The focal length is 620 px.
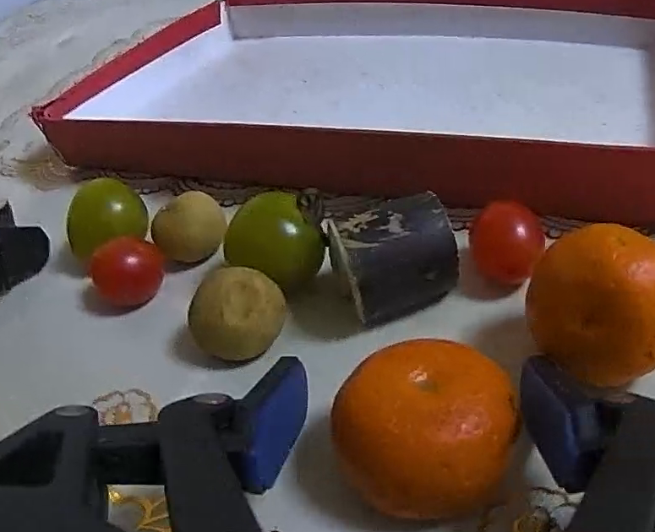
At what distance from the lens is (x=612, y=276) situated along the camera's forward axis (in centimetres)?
14.2

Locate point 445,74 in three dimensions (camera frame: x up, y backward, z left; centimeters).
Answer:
(10.5, -33.0, -6.4)

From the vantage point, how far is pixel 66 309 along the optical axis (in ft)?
0.748

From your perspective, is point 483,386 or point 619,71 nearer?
point 483,386

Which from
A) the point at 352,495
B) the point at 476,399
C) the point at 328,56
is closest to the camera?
the point at 476,399

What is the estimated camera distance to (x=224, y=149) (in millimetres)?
258

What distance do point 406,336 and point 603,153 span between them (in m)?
0.088

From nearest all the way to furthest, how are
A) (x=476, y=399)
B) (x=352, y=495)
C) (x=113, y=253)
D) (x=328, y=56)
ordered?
(x=476, y=399)
(x=352, y=495)
(x=113, y=253)
(x=328, y=56)

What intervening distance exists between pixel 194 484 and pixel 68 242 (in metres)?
0.218

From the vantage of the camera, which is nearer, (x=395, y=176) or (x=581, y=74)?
(x=395, y=176)

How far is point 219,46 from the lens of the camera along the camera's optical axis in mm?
427

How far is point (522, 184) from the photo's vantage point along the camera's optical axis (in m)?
0.213

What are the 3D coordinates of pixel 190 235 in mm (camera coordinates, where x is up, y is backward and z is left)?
(11, -229, 51)

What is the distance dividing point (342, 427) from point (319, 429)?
44mm

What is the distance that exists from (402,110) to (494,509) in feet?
0.708

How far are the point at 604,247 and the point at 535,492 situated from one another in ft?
0.207

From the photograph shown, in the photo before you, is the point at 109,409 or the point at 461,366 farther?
the point at 109,409

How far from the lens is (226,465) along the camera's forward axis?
0.079 m

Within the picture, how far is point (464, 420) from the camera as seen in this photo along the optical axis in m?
0.117

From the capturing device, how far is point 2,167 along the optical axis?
34.6 cm

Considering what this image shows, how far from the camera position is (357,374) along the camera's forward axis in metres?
0.129

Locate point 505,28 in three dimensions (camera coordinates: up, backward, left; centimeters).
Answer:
(14.5, -35.5, -10.7)

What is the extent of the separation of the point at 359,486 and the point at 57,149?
258mm
